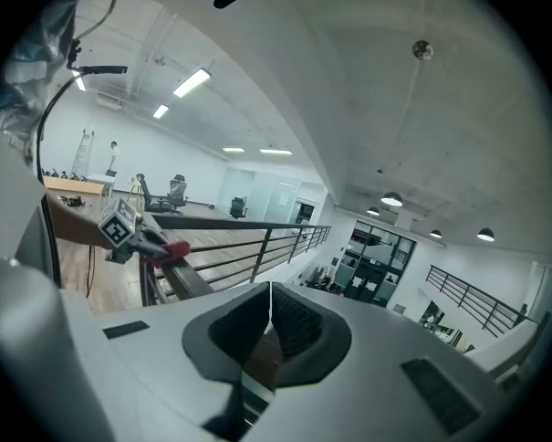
Q: Could you check if the spot at pixel (359, 154) is closer to the camera than 7.9 metres?
A: yep
Q: What's the distance from my viewpoint to the spot at pixel (366, 221)? Tell me briefly.
A: 6.38 metres from the camera.
Q: What's nearer the camera in this picture, the spot at pixel (365, 167) or the spot at pixel (345, 266)? Tell me briefly.
A: Looks like the spot at pixel (365, 167).
Q: Which has the lower depth value, the spot at pixel (355, 173) or the spot at pixel (367, 116)? Answer in a sentence.
A: That's the spot at pixel (367, 116).
